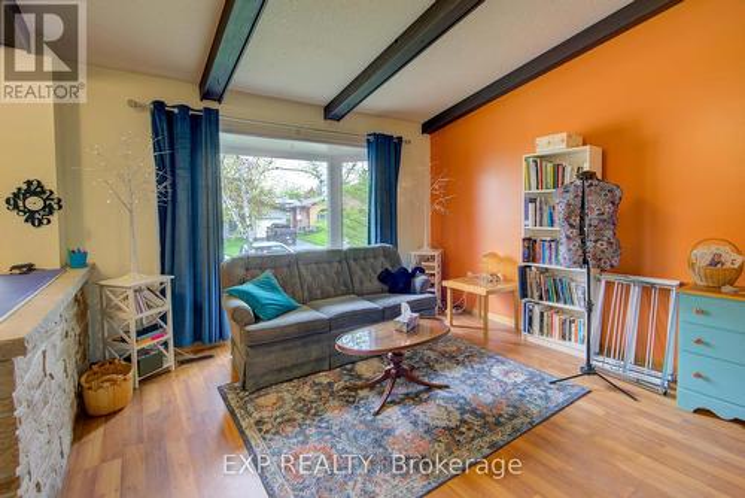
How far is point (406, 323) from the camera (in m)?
2.56
